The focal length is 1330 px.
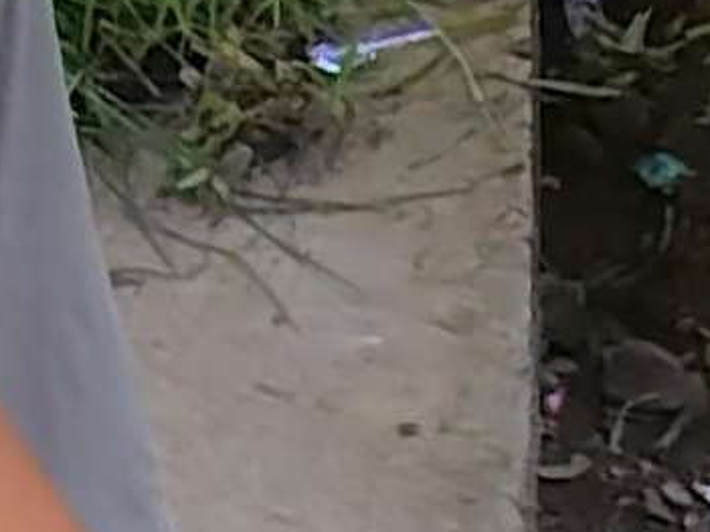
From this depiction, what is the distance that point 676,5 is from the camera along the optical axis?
1.298 m

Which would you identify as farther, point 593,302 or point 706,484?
point 593,302

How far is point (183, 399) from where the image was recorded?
78.5cm

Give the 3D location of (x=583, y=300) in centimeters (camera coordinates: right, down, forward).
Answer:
(17.5, 2.6, 101.6)

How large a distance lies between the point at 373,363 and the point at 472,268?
103mm

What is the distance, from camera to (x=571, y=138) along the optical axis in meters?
1.206

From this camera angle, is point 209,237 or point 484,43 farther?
point 484,43

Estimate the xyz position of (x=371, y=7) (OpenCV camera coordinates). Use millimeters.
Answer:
(13, -212, 1089)

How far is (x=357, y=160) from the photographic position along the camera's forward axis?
945mm

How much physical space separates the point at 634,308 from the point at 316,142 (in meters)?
0.272

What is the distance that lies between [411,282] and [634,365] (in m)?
0.185

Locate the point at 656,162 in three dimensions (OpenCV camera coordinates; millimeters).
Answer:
(258, -88, 1133)

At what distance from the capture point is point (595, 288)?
1030 millimetres

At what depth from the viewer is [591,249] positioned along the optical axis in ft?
3.528

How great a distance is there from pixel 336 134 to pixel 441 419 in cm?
28.5

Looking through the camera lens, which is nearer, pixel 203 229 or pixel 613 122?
pixel 203 229

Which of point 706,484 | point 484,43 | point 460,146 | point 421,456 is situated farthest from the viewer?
point 484,43

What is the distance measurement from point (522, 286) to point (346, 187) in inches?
6.26

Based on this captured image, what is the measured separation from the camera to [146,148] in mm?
957

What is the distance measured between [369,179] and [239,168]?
0.090m

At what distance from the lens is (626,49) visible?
4.134 ft

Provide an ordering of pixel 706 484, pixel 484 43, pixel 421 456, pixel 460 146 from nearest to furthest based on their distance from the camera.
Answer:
pixel 421 456 < pixel 706 484 < pixel 460 146 < pixel 484 43

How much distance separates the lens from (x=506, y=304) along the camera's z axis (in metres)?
0.823
